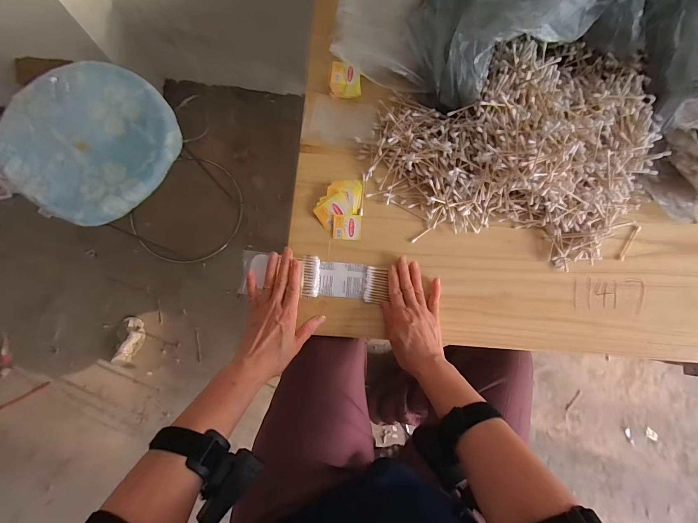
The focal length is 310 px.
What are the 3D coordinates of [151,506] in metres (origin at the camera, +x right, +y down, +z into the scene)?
(-0.163, 0.203, 0.257)

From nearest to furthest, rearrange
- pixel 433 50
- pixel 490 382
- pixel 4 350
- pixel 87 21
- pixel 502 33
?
pixel 502 33 → pixel 433 50 → pixel 490 382 → pixel 87 21 → pixel 4 350

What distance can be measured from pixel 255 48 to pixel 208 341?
895mm

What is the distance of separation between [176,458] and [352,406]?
0.234 metres

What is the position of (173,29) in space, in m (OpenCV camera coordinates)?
(-0.467, -0.617, 0.829)

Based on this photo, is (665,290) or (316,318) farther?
(665,290)

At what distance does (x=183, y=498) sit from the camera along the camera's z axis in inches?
10.93

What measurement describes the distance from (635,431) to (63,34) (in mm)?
2199

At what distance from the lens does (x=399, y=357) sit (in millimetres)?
423

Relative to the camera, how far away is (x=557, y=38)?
0.426 metres

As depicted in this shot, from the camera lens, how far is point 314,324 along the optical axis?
0.429 metres

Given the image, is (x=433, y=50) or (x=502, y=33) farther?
(x=433, y=50)

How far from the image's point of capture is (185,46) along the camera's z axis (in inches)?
34.54

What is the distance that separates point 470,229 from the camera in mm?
499

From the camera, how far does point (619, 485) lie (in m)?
0.896

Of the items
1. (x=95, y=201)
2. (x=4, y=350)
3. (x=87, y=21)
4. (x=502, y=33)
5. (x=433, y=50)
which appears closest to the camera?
(x=502, y=33)

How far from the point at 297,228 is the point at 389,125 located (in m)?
0.224

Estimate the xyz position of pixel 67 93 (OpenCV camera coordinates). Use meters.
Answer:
(-0.515, -0.309, 0.570)

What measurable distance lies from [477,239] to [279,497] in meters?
0.454

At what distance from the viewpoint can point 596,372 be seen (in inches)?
37.39

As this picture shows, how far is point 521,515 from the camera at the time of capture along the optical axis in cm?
25.7

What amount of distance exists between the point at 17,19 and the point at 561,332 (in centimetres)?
164.3

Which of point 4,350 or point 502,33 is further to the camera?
point 4,350
